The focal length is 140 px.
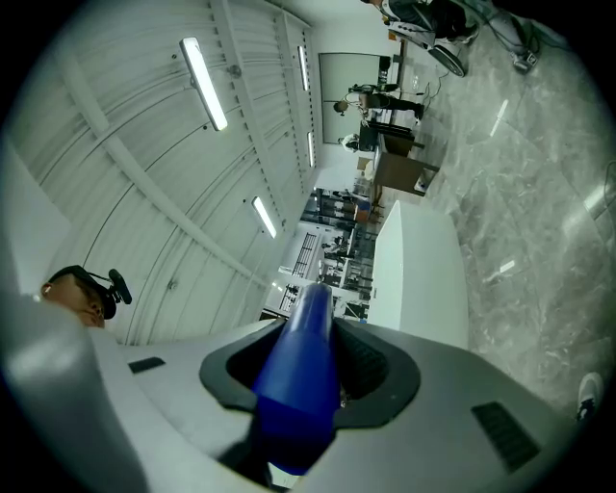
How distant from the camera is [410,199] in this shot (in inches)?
82.13

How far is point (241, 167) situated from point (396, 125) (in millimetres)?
3033

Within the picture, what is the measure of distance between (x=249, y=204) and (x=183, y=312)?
217.0cm

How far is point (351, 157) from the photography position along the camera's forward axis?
14.927ft

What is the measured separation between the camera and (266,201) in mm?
3186

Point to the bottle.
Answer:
(300, 376)

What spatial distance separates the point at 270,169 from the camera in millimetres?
2722

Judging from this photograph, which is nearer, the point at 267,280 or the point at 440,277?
the point at 440,277

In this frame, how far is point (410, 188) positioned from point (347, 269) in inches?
97.89

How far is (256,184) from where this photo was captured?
105.87 inches

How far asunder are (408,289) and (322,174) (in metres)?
5.528

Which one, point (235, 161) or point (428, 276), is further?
point (235, 161)

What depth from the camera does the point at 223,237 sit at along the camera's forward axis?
2.218 metres

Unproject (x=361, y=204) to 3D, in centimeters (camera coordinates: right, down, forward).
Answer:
(149.4, -126.5, 403.4)

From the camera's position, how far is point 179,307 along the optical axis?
154.2cm

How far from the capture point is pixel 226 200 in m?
2.091

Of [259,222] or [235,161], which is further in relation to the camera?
[259,222]

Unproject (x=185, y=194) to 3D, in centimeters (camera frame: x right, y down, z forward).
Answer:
(-153.5, -64.9, 140.5)
